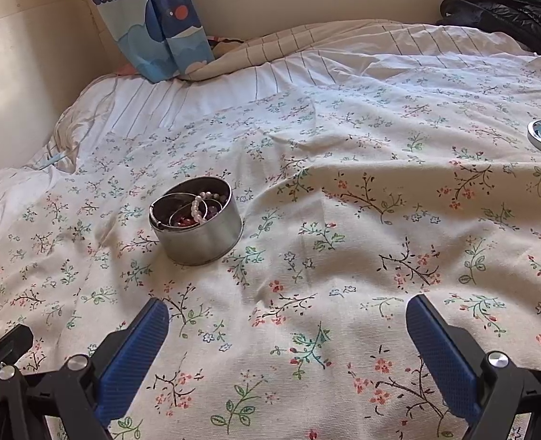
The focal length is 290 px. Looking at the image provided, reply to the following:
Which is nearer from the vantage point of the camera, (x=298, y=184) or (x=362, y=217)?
(x=362, y=217)

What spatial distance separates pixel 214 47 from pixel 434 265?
3.612ft

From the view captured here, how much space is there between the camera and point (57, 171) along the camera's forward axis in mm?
594

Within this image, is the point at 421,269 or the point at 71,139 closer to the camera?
the point at 421,269

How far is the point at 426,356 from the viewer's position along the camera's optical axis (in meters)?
0.09

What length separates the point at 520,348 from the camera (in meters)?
0.12

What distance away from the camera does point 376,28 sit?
2.323 ft

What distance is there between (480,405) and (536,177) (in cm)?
25.3

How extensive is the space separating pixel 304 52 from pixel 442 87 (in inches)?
18.89

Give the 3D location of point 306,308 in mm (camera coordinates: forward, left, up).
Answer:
(209, -26, -65)

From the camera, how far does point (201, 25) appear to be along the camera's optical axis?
871mm

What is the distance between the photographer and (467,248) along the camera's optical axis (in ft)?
0.67

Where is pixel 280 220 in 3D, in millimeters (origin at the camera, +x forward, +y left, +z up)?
(310, -11, 0)

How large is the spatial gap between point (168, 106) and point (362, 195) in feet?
2.35

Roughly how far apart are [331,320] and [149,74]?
102.4cm

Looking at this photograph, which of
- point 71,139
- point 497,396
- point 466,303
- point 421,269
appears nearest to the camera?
point 497,396

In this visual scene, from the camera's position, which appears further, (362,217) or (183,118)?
(183,118)

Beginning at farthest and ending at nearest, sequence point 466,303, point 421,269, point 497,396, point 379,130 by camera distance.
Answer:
point 379,130 → point 421,269 → point 466,303 → point 497,396

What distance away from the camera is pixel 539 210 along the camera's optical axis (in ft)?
0.60

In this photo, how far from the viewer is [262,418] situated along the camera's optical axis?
5.80 inches

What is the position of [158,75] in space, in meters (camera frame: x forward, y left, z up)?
(0.898, 0.404, 0.510)

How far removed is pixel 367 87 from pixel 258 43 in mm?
584

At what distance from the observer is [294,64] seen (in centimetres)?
74.2
